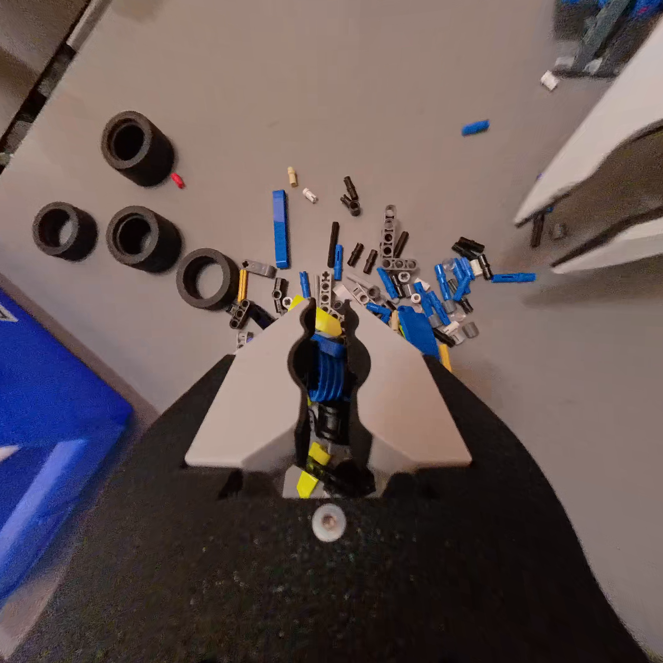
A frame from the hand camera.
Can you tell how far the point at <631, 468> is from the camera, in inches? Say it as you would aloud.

six inches

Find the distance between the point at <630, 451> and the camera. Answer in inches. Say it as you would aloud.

six inches

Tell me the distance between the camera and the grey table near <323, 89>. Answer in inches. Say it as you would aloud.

eight inches

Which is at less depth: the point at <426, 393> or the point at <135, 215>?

the point at <426, 393>

